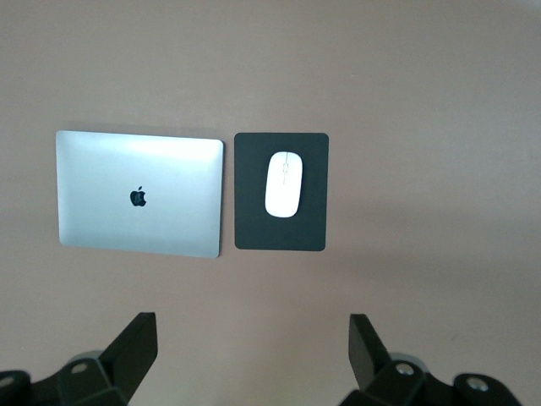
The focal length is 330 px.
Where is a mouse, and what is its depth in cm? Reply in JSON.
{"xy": [284, 175], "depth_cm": 55.7}
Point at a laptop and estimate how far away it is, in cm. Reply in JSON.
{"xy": [144, 194], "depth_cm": 58.2}
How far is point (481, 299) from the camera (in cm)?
58.9
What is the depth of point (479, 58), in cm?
53.4
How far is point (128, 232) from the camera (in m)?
0.594
